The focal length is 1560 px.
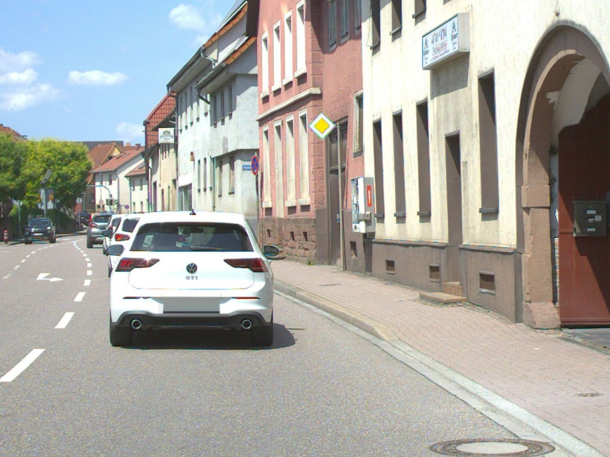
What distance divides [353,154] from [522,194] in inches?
550

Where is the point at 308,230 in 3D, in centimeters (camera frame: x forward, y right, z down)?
(3986, 8, 5)

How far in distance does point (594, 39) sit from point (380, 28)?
534 inches

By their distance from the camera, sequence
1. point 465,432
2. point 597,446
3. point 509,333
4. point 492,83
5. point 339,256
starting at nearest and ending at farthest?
point 597,446
point 465,432
point 509,333
point 492,83
point 339,256

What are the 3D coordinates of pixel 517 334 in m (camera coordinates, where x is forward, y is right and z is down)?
(17.32, 2.37, 1.17)

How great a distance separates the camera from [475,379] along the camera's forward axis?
530 inches

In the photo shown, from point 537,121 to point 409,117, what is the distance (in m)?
8.52

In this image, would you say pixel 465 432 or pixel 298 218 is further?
pixel 298 218

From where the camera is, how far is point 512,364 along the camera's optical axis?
47.8ft

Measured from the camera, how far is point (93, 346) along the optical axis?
1652 cm

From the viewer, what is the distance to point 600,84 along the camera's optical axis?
56.3 feet

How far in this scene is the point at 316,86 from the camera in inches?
1493

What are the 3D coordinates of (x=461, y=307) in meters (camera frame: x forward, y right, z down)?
(20.13, 2.03, 1.02)

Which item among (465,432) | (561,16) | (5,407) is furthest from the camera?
(561,16)

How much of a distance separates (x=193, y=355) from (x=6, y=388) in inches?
117

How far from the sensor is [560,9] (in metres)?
16.3

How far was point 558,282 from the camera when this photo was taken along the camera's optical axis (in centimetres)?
1772

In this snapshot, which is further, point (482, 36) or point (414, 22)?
point (414, 22)

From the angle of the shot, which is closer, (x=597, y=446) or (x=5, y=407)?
(x=597, y=446)

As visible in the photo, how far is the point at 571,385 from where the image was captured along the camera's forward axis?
41.1 ft

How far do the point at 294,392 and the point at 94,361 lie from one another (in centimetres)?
324

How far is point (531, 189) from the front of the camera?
58.9 ft

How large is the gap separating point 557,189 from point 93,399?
24.3ft
